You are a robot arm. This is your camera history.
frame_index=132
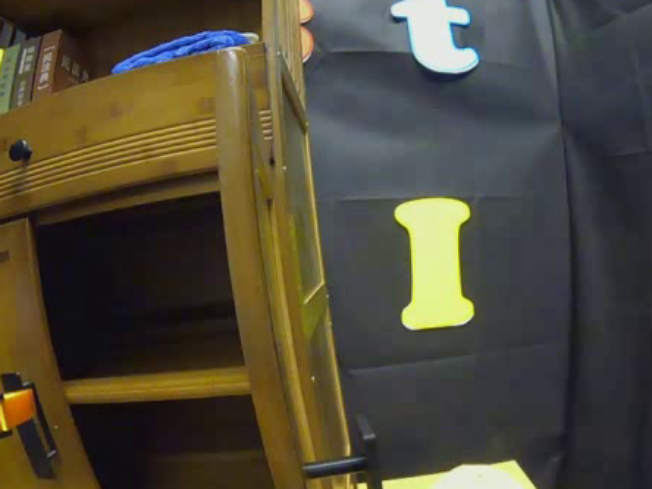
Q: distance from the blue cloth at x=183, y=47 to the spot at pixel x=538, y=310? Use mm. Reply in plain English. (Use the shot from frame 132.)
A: ~970 mm
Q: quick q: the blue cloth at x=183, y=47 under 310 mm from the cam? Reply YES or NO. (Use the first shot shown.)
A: NO
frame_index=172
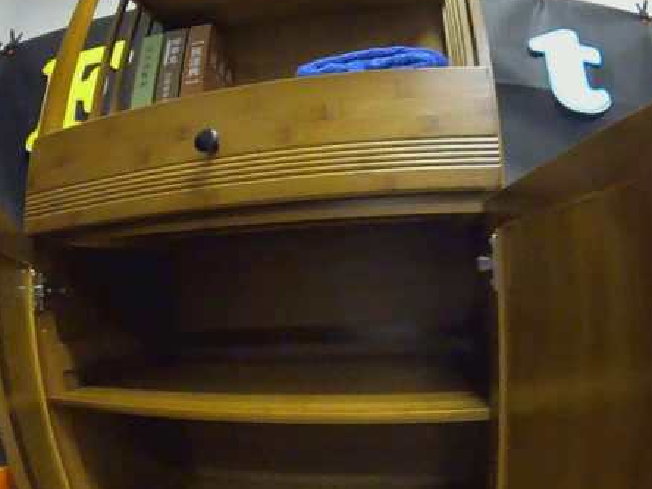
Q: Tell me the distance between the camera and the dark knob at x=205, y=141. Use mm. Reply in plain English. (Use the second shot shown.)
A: Depth: 451 mm.
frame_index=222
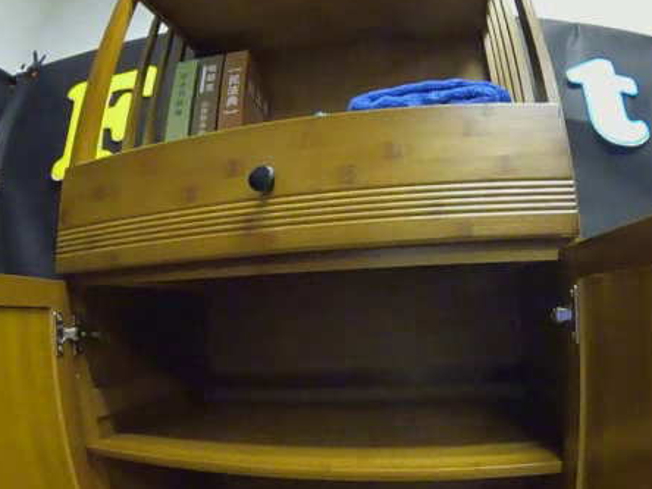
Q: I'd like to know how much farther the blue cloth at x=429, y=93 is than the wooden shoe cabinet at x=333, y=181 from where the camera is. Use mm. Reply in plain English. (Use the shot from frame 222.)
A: The blue cloth at x=429, y=93 is farther by 94 mm.
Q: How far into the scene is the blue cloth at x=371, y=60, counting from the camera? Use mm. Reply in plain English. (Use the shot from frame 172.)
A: 544 mm.
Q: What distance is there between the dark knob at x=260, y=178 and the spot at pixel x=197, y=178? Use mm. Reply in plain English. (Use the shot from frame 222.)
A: The distance is about 78 mm.
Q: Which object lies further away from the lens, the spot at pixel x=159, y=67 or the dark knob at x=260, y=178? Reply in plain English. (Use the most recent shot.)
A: The spot at pixel x=159, y=67 is the more distant one.
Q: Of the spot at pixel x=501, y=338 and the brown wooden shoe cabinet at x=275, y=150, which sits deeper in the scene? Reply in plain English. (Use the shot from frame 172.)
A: Probably the brown wooden shoe cabinet at x=275, y=150.
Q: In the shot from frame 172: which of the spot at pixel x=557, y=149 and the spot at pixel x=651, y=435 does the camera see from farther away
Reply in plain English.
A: That's the spot at pixel x=557, y=149.
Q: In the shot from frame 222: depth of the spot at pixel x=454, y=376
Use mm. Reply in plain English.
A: Close to 720 mm.
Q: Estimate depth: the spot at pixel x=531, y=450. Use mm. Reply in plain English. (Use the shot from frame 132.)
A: 1023 mm or so.
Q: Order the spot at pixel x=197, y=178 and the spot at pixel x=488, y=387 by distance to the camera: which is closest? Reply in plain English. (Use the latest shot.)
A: The spot at pixel x=197, y=178 is in front.
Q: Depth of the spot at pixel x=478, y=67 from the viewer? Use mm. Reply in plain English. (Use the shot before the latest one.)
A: Looks like 445 mm.
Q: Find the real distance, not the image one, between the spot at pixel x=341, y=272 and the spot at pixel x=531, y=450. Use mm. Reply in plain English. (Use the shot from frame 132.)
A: approx 722 mm
